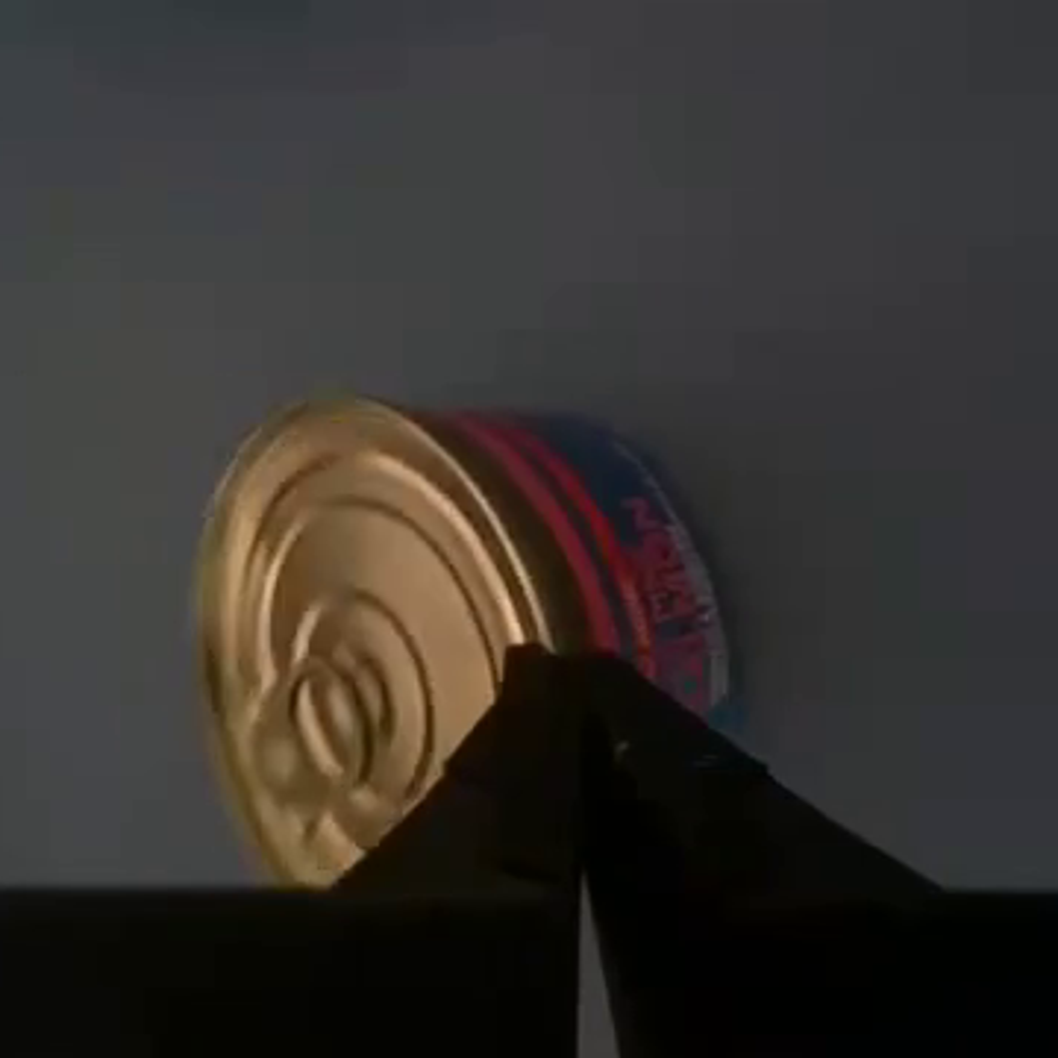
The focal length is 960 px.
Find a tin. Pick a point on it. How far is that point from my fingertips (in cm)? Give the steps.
Where the fingertips would meet: pixel (591, 705), depth ~ 11.0 cm
Tin: pixel (427, 539), depth ~ 13.1 cm
Ahead = object depth - fingertip depth = 13.1 - 11.0 = 2.1 cm
Right of the fingertips ~ -2.0 cm
Down from the fingertips ~ -1.9 cm
Total distance = sqrt(ahead**2 + right**2 + down**2) = sqrt(2.1**2 + (-2.0)**2 + (-1.9)**2) = 3.5 cm
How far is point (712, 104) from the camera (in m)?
0.172
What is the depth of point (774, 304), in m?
0.172
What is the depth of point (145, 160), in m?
0.203
